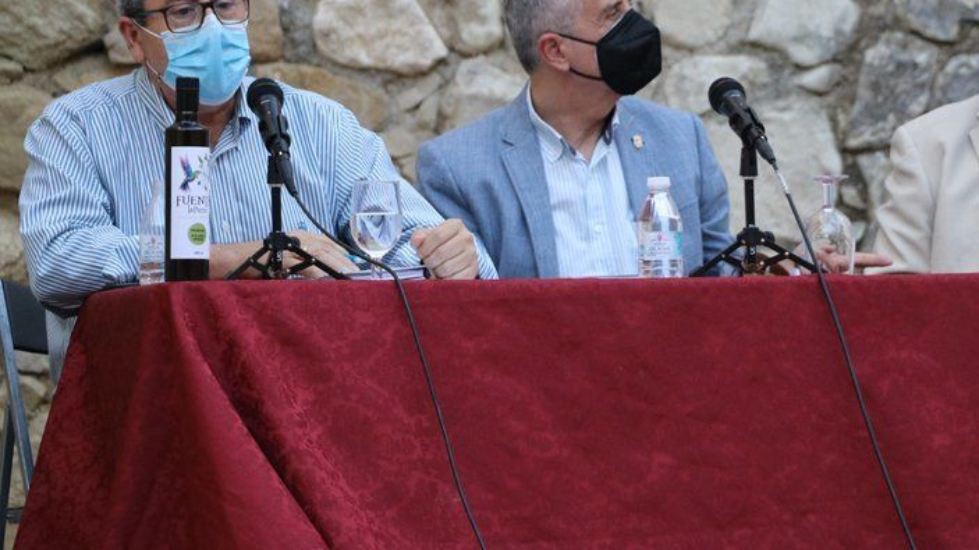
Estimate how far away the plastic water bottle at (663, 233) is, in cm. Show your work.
Edges: (658, 176), (661, 277)
Real size across the line of sight ~ 18.0 cm
Size in the image = sqrt((661 - 658)**2 + (277 - 176)**2) = 101 px
Focal length ~ 3380 px
Distance = focal length * real size / size in the image = 3380 * 18.0 / 101 = 602.4 cm
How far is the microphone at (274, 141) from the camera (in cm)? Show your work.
Edges: (262, 77), (279, 185)
Real size across the line of sight ~ 16.6 cm
Size in the image = sqrt((279 - 262)**2 + (185 - 77)**2) = 109 px
Distance = focal length * real size / size in the image = 3380 * 16.6 / 109 = 514.8 cm
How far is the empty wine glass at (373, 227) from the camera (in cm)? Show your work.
Edges: (377, 179), (374, 271)
Real size across the line of sight ~ 14.7 cm
Size in the image = sqrt((377 - 374)**2 + (271 - 179)**2) = 92 px
Distance = focal length * real size / size in the image = 3380 * 14.7 / 92 = 540.1 cm
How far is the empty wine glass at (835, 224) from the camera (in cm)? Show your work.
Edges: (823, 175), (846, 273)
Real size across the line of sight ~ 18.8 cm
Size in the image = sqrt((846 - 823)**2 + (273 - 175)**2) = 101 px
Distance = focal length * real size / size in the image = 3380 * 18.8 / 101 = 629.1 cm
